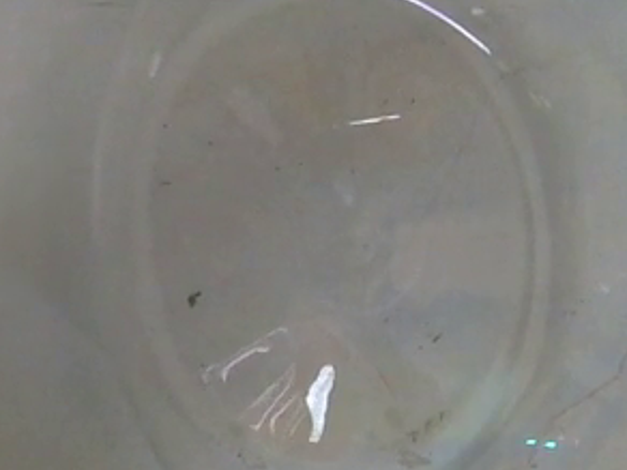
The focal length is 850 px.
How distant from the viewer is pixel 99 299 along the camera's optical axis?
0.385 ft

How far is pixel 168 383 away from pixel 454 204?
6.6 centimetres

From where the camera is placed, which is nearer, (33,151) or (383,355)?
(33,151)

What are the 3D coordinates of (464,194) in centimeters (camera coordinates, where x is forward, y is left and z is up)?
(16.3, -2.7, 0.7)

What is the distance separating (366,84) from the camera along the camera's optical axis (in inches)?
5.96

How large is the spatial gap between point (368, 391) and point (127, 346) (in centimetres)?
4.6

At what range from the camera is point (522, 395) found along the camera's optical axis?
168 mm

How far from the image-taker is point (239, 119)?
0.135m

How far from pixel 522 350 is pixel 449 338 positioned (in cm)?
2.0

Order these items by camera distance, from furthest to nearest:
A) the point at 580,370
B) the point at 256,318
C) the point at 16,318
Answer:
1. the point at 580,370
2. the point at 256,318
3. the point at 16,318

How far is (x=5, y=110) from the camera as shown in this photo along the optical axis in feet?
0.366

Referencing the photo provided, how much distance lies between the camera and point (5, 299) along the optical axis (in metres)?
0.109

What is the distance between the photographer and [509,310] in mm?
168

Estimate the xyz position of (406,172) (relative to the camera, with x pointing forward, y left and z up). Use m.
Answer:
(0.155, -0.016, 0.011)

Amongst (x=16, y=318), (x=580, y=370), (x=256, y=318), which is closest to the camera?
(x=16, y=318)

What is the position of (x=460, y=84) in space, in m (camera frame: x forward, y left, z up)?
(0.165, -0.026, 0.027)

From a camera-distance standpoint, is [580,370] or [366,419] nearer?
[366,419]

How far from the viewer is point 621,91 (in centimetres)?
19.5

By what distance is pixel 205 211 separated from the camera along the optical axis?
12.9 cm

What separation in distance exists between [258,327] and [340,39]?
0.169ft

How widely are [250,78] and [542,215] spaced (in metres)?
0.071

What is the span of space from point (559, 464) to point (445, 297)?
45mm

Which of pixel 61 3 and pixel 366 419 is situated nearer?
pixel 61 3
